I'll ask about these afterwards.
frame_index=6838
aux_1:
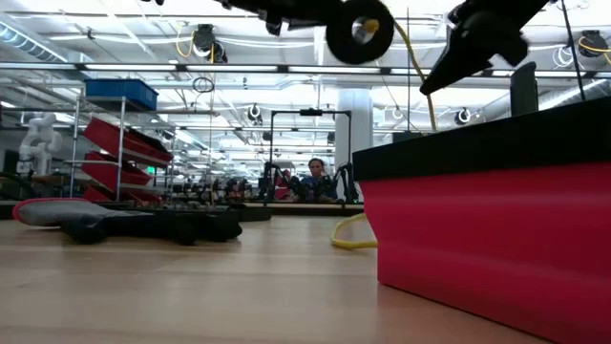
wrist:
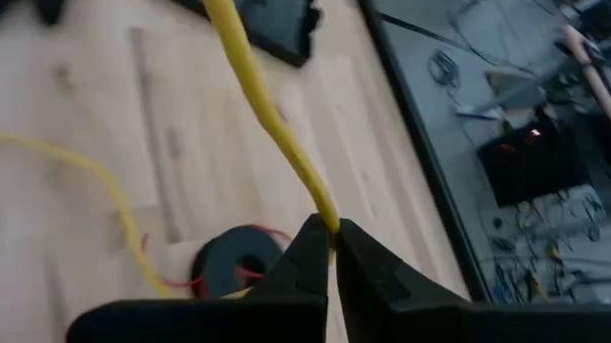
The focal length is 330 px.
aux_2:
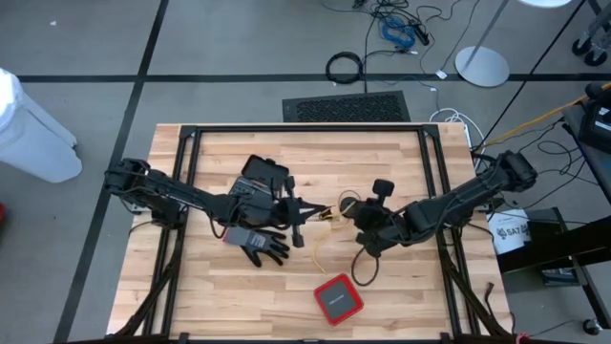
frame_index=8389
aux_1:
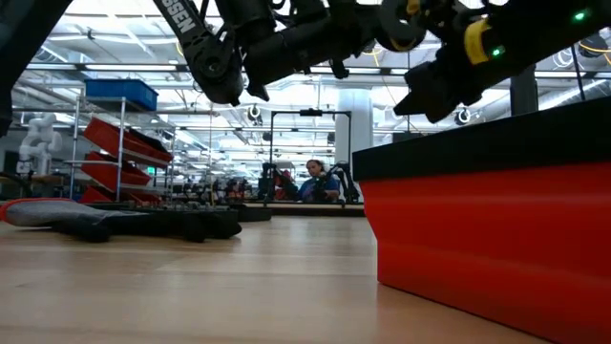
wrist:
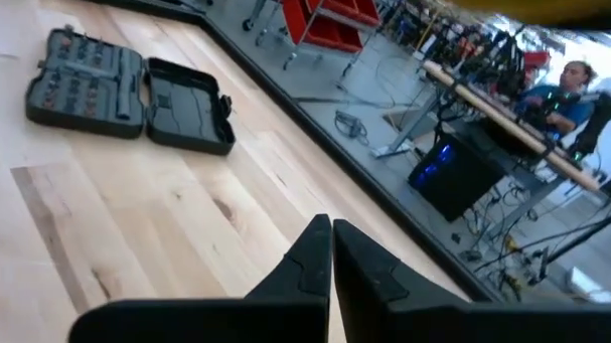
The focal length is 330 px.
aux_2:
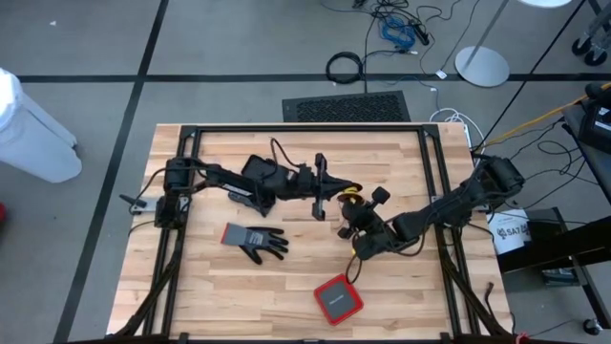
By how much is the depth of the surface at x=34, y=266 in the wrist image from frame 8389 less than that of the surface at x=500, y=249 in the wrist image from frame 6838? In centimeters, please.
188.4
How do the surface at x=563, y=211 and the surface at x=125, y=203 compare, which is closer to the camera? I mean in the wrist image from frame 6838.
surface at x=125, y=203
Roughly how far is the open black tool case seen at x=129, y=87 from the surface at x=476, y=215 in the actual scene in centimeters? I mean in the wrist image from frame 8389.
269.5
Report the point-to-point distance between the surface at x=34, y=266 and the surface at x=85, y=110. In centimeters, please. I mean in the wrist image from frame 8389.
14.9
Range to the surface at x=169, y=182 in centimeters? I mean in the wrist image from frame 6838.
25.5
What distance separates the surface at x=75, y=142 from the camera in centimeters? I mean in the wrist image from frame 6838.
22.7
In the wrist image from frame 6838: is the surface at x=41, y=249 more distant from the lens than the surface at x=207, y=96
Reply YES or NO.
NO
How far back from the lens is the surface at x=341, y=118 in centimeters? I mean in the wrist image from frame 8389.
287.6
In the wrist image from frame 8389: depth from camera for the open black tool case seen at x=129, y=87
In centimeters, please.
33.7
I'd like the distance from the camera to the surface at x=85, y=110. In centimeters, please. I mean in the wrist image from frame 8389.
28.7
